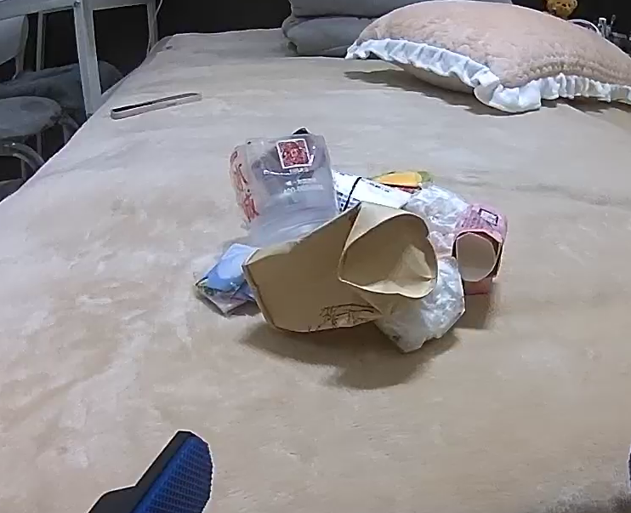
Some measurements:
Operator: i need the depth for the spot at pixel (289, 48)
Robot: 152.4 centimeters
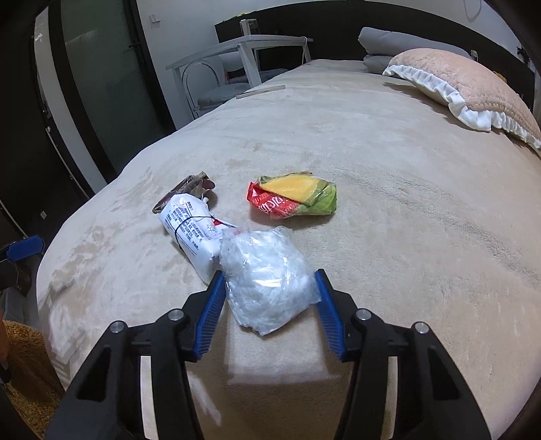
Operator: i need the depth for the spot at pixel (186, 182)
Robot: 18.5 centimeters
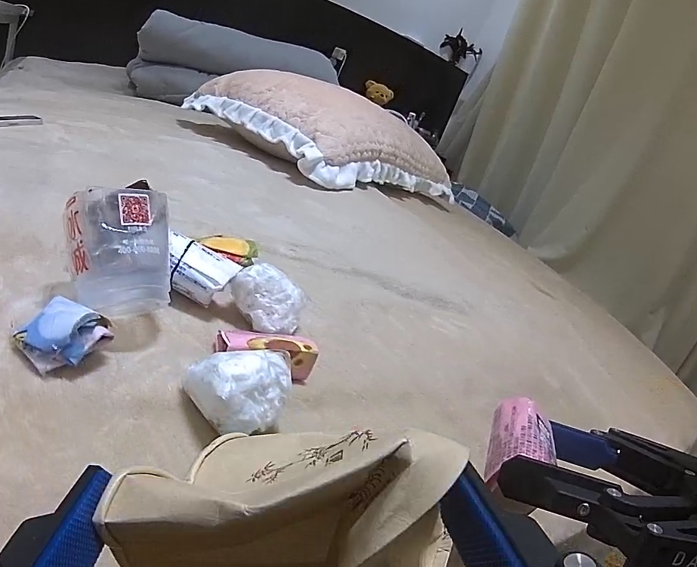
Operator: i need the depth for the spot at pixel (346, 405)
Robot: 31.4 centimeters
